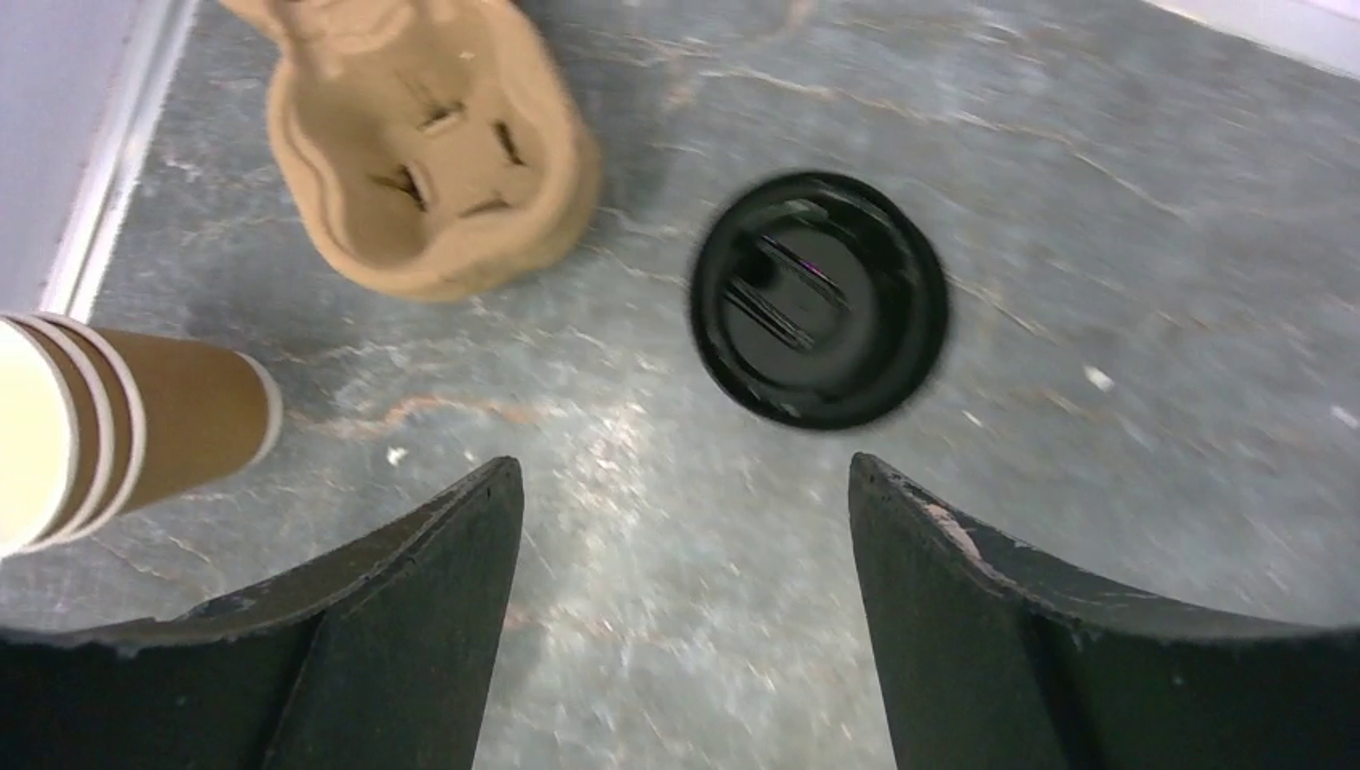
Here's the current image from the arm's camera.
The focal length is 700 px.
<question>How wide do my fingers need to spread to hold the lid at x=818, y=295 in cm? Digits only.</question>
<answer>9.5</answer>
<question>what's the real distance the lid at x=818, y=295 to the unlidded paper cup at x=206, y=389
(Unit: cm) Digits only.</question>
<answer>26.2</answer>
